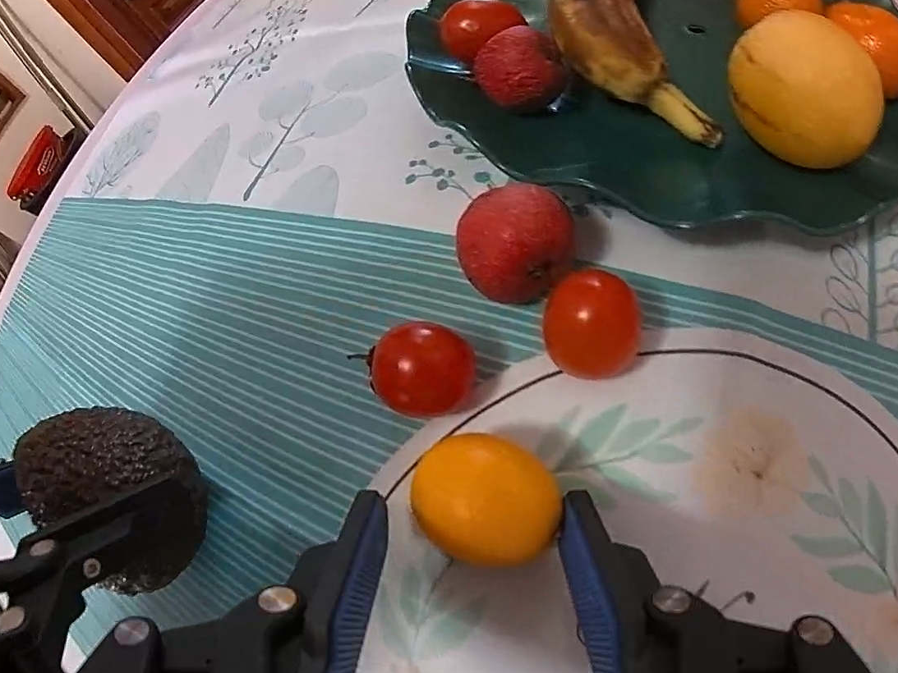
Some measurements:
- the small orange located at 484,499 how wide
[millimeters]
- About 36 millimeters.
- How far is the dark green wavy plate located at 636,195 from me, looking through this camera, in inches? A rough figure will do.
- It's 5 inches away.
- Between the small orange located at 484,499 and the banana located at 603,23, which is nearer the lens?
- The closer one is the small orange.
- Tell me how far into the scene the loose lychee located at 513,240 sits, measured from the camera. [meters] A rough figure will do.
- About 0.13 meters.
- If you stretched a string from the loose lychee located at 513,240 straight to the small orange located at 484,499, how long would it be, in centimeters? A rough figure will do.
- Just about 7 centimeters.
